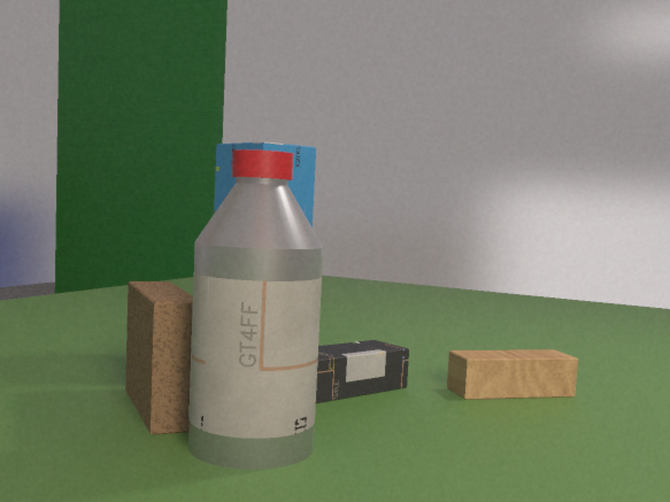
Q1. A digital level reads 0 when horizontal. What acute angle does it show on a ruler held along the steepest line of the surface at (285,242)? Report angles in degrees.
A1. 58 degrees

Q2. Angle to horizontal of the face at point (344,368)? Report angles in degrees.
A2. 90 degrees

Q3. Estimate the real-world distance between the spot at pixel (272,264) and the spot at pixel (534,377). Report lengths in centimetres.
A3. 24.7 cm

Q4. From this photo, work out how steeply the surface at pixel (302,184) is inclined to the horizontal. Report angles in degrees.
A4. 90 degrees

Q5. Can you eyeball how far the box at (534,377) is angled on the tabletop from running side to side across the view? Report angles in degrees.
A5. 16 degrees

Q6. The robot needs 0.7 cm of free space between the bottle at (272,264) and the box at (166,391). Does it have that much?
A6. No

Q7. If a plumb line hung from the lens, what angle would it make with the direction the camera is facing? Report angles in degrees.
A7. 86 degrees

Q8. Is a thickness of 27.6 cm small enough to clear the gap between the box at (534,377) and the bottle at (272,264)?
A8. No

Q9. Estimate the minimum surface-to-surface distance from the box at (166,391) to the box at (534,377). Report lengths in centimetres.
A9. 18.5 cm

